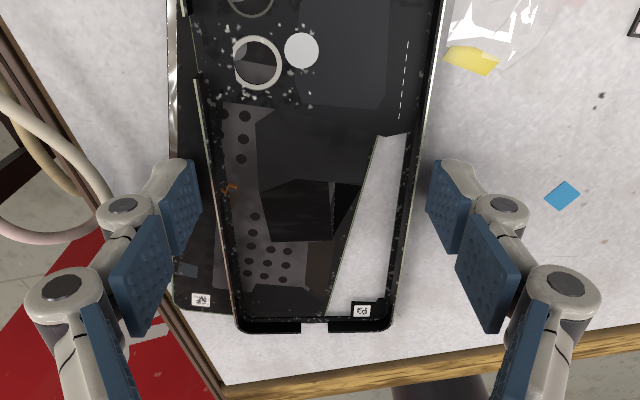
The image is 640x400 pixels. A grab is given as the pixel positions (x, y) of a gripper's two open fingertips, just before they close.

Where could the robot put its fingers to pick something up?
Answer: [[208, 279], [257, 273]]

